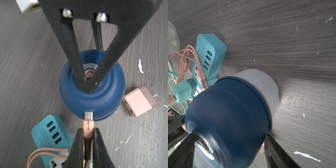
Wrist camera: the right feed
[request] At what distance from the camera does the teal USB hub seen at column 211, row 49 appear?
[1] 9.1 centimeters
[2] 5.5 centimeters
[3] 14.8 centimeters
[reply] 3
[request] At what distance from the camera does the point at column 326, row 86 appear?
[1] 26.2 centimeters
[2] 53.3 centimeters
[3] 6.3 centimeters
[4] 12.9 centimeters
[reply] 4
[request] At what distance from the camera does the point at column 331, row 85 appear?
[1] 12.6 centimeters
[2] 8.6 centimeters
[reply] 1
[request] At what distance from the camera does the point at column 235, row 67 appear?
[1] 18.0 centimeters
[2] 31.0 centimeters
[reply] 1
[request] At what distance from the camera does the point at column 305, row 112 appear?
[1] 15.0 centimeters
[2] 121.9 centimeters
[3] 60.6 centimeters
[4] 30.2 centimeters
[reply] 1
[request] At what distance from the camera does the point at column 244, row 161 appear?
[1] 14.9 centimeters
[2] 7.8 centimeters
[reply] 2
